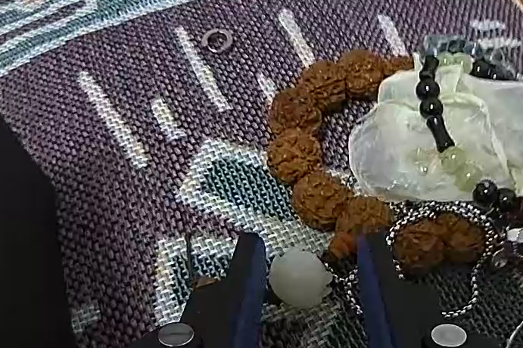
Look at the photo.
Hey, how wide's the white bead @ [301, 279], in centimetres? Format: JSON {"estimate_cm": 1.7}
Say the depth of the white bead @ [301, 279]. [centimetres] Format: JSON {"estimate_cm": 12.5}
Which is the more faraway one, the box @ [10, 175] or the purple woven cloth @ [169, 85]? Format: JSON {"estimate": "purple woven cloth"}
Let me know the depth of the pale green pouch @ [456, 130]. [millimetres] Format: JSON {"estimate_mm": 145}
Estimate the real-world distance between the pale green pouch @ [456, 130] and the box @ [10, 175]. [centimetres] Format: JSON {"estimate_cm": 13.8}
